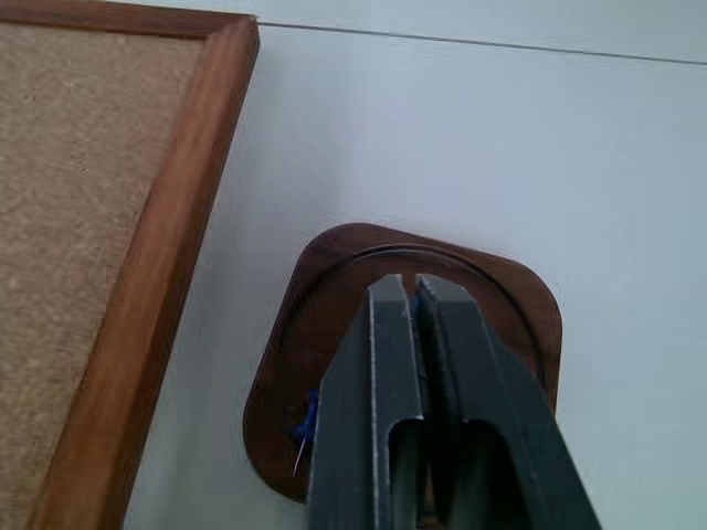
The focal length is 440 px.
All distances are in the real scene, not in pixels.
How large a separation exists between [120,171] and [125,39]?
0.079 m

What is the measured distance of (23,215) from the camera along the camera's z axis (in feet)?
0.517

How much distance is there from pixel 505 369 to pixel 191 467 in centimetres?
10.6

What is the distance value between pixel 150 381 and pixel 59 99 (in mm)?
133

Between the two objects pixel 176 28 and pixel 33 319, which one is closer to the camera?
pixel 33 319

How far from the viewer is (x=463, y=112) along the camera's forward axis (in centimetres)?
20.3

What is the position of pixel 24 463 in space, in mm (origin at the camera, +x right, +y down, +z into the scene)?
(-93, 57, 124)

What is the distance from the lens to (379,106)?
0.660ft

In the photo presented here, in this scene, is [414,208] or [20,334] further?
[414,208]

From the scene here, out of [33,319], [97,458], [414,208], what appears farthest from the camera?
[414,208]

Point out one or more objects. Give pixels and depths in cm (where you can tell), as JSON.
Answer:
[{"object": "blue pushpin", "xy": [310, 417]}, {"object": "tray", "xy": [333, 287], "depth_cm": 15.1}]

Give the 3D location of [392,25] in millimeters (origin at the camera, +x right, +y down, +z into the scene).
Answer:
(24, -126, 227)

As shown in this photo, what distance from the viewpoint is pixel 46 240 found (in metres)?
0.154

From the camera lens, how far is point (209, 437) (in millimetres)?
134

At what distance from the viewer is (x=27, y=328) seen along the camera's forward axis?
0.140 metres

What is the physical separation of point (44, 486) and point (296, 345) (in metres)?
0.081

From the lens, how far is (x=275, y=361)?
0.139 meters

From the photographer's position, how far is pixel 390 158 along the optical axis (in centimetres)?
18.8
